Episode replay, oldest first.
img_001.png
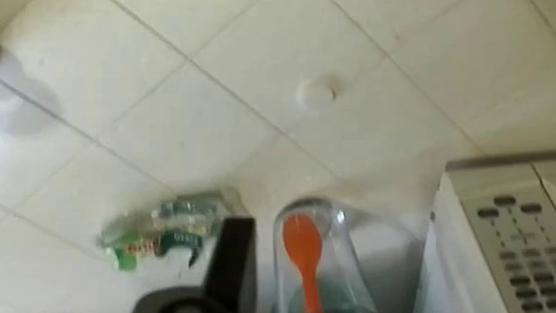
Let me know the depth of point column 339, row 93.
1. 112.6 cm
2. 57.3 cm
2
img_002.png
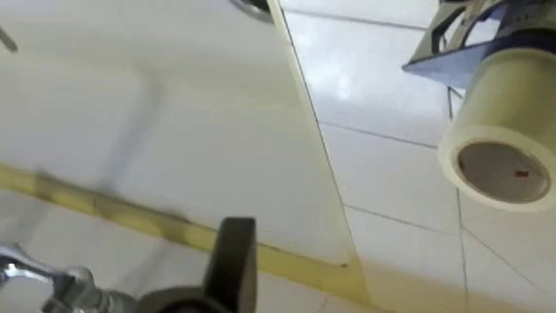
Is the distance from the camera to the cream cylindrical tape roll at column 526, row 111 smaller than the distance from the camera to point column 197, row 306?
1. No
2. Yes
1
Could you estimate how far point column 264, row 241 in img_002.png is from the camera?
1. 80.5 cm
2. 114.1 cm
1
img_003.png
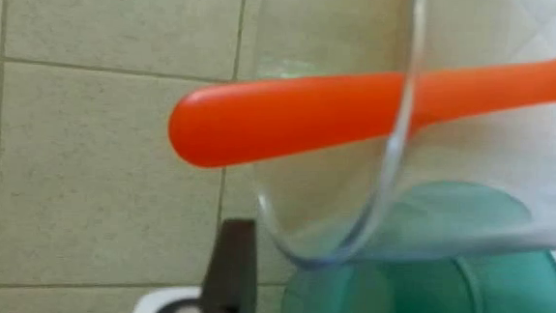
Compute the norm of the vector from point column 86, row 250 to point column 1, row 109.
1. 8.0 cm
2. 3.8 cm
1
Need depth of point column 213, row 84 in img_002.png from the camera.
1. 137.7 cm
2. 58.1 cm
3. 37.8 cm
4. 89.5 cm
4
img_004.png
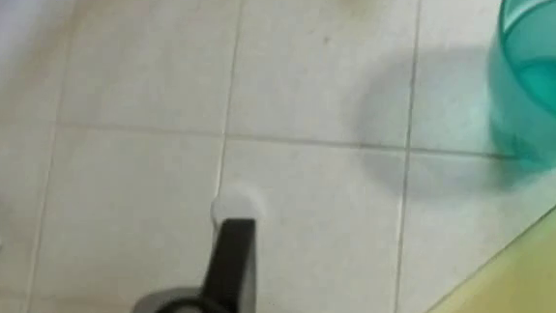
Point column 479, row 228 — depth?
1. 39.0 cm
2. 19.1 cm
1
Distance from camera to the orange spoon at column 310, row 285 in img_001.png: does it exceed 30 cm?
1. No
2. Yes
2
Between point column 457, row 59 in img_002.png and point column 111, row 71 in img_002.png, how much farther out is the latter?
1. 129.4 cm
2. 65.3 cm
2
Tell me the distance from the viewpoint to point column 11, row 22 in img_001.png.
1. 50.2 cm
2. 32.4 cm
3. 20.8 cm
1
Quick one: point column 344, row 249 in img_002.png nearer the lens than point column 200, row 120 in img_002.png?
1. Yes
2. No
1
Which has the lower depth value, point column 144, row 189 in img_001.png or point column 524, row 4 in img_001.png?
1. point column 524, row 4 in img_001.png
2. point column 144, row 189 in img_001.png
1
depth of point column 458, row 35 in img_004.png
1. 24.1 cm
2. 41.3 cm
2
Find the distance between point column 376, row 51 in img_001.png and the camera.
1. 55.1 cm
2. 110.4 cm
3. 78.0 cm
1
